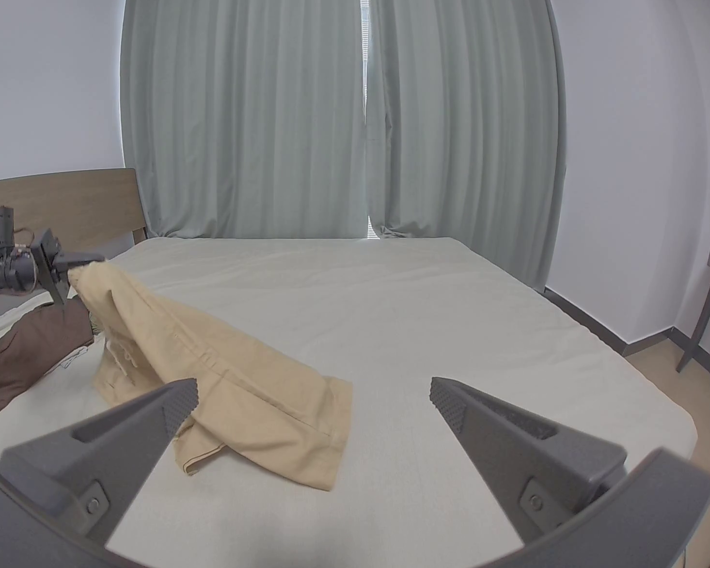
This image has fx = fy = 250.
What distance is the spot at pixel <353, 79> from the camera at, in inches? about 43.0 in
What distance is the spot at pixel <249, 31> from the camera at, in inches? about 34.2 in
What distance is the spot at pixel <402, 471> from the camera at, in inches? about 12.3 in
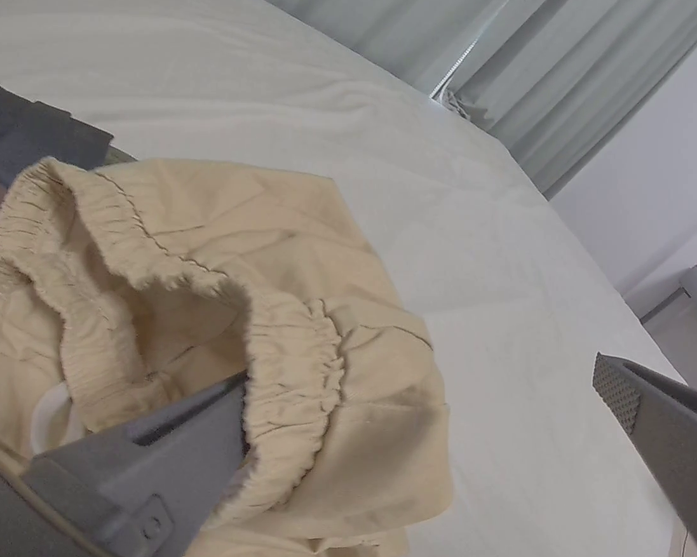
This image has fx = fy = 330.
What distance is the spot at pixel <626, 160> from the camera at, in inches? about 60.1 in
What distance is the spot at pixel <250, 159> from the camera at, in inches? about 13.5 in
What distance is the spot at pixel <546, 318> from the camera at, in inches? about 19.9 in
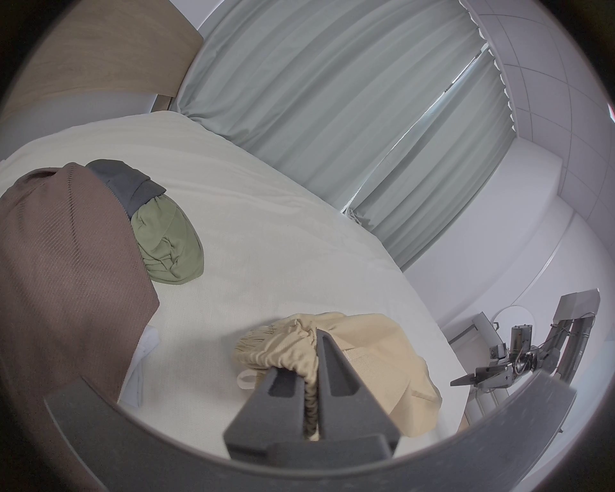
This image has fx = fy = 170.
What distance is the spot at pixel <424, 112> from the camera at, in inches? about 35.0 in
What distance is the spot at pixel <431, 250> from the camera at, in inches? about 70.8 in
What distance is the spot at pixel <288, 155> from the camera at, in inches? about 40.3 in
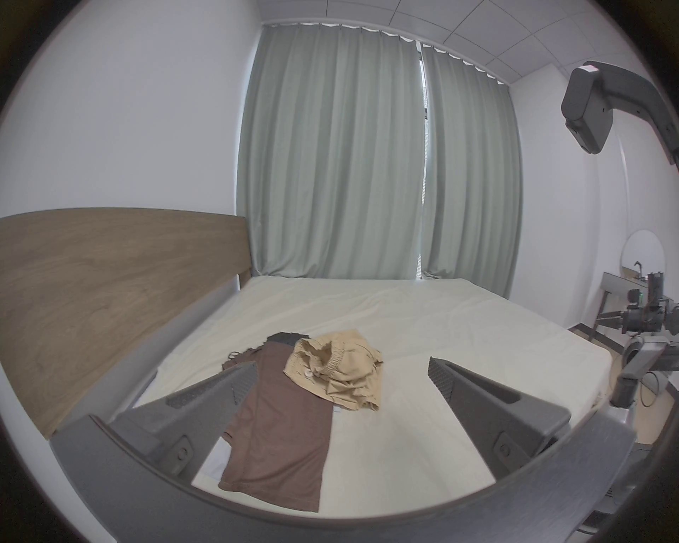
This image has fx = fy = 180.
What distance is the spot at pixel <384, 328> from the camera at, in inches? about 30.1 in
What distance is the spot at pixel <382, 262> from the camera at, in inches? about 60.8 in
What distance is the spot at pixel <305, 179> from the camera at, in inches? about 50.7 in
